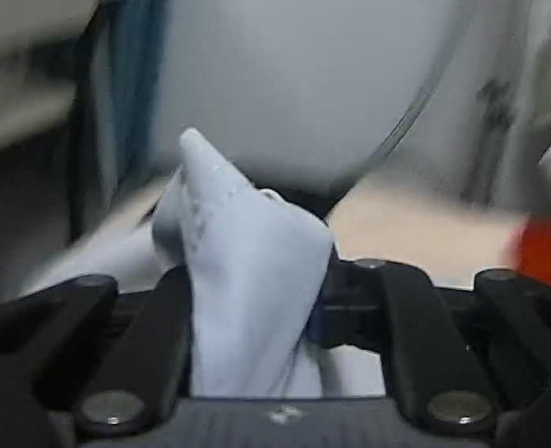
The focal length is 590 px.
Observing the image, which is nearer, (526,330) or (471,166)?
(526,330)

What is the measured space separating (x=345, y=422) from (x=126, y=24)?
1523 mm

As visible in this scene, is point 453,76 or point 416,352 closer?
point 416,352

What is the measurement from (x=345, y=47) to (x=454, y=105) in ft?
0.972

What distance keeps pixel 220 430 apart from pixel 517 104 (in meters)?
1.183

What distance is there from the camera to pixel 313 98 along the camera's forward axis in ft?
4.731

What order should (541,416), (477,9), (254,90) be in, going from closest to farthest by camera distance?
(541,416) → (477,9) → (254,90)

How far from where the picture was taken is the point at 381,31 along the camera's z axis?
1.302 meters

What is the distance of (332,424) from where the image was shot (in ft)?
0.197

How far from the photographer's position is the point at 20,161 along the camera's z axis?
5.334 feet

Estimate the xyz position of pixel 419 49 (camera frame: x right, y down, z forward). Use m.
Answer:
(0.327, -0.387, 1.271)

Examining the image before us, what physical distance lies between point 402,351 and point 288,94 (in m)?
1.436

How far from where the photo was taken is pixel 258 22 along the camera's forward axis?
1.423 metres

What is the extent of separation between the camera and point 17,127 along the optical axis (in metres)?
0.957

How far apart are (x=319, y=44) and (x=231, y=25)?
0.245m

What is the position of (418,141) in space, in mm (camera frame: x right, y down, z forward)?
(338, -189, 1364)

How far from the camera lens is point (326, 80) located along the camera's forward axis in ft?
4.628

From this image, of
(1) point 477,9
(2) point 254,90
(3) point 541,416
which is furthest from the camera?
(2) point 254,90

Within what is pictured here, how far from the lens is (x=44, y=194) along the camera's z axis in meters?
1.497

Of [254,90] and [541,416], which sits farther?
[254,90]

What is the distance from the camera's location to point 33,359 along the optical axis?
6.9 cm

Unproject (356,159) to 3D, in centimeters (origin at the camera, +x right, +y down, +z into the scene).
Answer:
(19.9, -15.8, 144.8)

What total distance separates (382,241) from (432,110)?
1.074 meters
